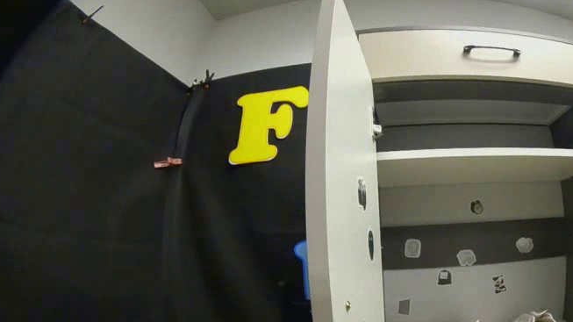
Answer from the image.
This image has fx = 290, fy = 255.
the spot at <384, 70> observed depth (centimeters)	48.2
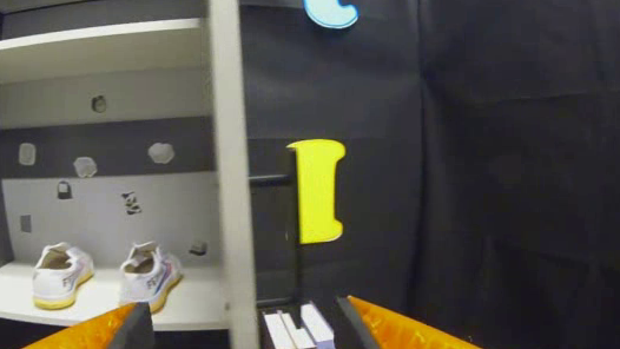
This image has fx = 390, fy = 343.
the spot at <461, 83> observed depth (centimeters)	91.3
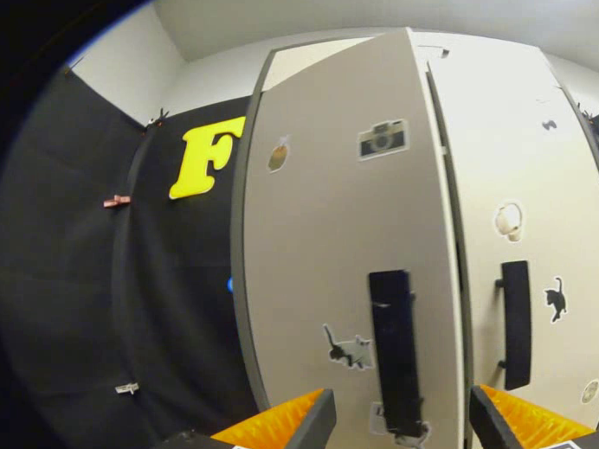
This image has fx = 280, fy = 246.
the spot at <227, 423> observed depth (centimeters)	69.3
